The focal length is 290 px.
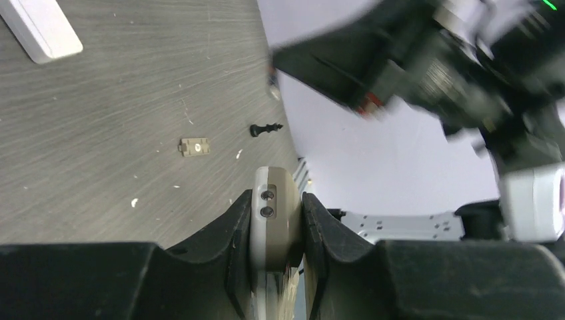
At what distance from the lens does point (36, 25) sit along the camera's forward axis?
218 millimetres

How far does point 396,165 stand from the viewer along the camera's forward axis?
768 millimetres

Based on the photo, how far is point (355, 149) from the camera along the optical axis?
2.561 ft

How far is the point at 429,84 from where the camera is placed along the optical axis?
234 mm

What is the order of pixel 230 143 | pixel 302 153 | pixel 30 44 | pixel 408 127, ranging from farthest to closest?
pixel 302 153
pixel 408 127
pixel 230 143
pixel 30 44

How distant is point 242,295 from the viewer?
91 millimetres

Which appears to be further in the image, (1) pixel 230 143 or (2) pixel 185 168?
(1) pixel 230 143

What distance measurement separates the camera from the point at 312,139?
0.799 metres

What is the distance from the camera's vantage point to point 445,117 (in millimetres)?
264

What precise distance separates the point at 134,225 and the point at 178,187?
77 millimetres

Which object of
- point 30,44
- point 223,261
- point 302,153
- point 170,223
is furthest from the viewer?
point 302,153

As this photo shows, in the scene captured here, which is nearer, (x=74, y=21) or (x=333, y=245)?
(x=333, y=245)

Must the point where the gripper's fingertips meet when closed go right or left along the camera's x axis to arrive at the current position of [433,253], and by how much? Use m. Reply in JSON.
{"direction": "right", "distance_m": 0.021}

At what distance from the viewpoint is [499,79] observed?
0.798 feet

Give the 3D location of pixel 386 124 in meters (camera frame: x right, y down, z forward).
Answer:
(0.262, -0.092, 0.727)

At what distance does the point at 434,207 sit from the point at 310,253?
2.693ft

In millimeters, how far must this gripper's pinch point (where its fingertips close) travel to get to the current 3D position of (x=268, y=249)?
47

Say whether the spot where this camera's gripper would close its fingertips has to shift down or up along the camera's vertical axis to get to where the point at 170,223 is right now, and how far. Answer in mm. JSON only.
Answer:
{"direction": "down", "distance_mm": 57}

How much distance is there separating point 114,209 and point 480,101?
353 mm

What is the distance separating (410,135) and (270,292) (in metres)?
0.704

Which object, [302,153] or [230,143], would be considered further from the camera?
[302,153]

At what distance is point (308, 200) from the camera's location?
12.5 centimetres

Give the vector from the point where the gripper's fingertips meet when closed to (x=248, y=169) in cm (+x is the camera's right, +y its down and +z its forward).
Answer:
(-6.0, -0.2, 39.1)

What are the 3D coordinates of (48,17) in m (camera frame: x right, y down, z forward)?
(-0.186, -0.114, 0.227)

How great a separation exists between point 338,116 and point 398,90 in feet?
1.715

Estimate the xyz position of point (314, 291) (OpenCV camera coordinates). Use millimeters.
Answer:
(9, 37, 81)

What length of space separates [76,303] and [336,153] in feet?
2.595
